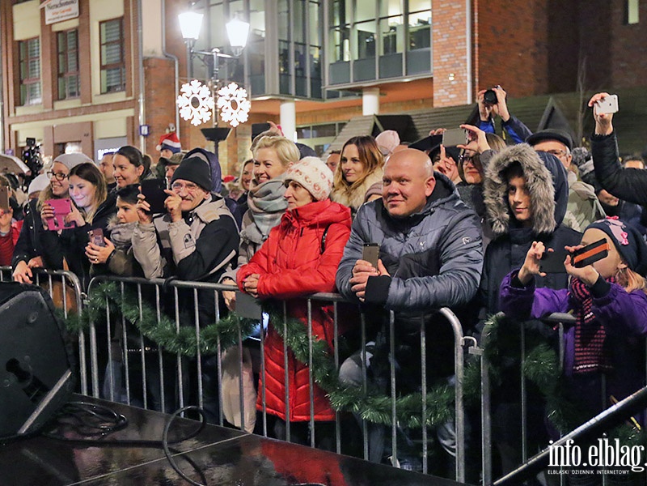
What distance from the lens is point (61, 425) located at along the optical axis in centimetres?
410

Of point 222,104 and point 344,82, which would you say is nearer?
point 222,104

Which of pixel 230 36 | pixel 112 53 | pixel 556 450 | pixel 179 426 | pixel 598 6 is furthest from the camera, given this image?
pixel 112 53

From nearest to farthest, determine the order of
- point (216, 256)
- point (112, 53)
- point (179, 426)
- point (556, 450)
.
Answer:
point (556, 450), point (179, 426), point (216, 256), point (112, 53)

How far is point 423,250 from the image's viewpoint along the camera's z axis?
14.0 ft

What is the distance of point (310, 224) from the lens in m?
4.68

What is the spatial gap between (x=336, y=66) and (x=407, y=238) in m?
21.7

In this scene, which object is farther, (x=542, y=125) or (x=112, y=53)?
(x=112, y=53)

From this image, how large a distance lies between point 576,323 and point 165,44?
25.7 m

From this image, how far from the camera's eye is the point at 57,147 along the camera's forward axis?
30323 mm

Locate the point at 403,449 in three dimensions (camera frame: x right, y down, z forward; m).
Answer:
(0.41, 1.06, 4.25)

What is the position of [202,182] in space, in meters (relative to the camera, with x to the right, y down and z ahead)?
(-0.79, -0.39, 5.41)

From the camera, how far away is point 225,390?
16.4 ft

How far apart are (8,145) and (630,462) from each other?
32.0 metres

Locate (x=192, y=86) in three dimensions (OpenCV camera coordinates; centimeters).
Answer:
(-296, -353, 1868)

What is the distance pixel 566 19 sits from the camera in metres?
22.1

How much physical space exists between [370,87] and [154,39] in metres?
8.16

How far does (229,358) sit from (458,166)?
1.99 m

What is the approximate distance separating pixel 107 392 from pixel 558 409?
3348 millimetres

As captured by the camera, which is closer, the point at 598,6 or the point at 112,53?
the point at 598,6

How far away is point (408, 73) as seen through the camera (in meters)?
22.9

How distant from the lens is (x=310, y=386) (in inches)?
176

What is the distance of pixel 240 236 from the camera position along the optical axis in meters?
5.38
